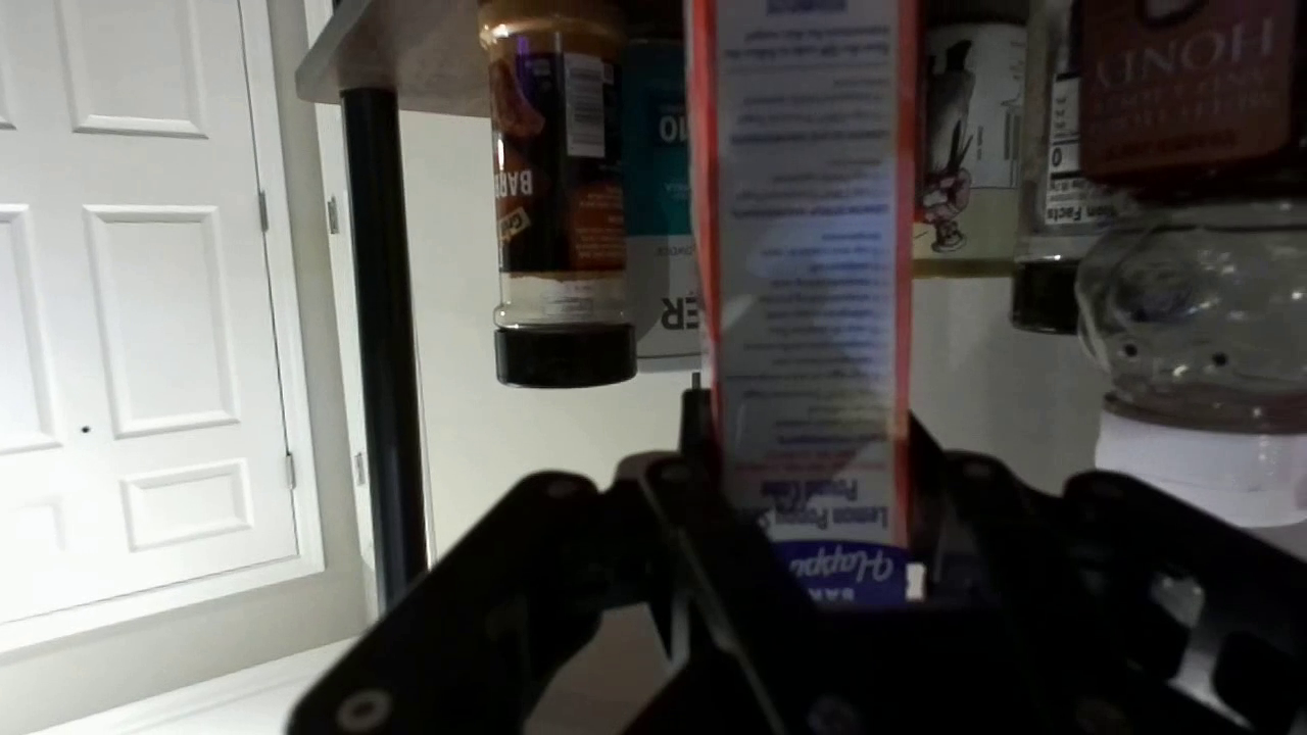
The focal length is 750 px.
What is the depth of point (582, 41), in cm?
26.0
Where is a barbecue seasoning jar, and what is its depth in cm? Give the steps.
Location: (551, 39)
Edges: (494, 195), (621, 190)
Apparent size = sqrt((621 - 494)^2 + (195 - 190)^2) = 127 px
Physical size: about 4.7 cm
Depth = focal length * physical size / apparent size = 750 * 4.7 / 127 = 27.8 cm
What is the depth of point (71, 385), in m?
1.900
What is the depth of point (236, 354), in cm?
210.3
